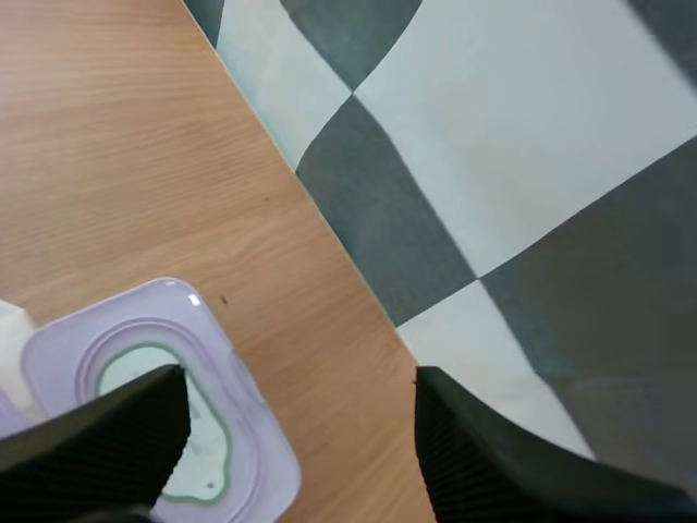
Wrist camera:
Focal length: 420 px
Question: What's the depth of point (76,246) in this frame, in centimetres? Just the number.
Answer: 24.4

Question: Is the open lid at (141,328) farther from the camera than point (485,487), or is it the other way around?
Answer: open lid at (141,328)

Question: How much distance separates the camera from point (602,400), in centimetres? Just the number.
Answer: 22.5

Question: please estimate depth for point (373,284)
I need it in centimetres. Just the number.
Answer: 33.7

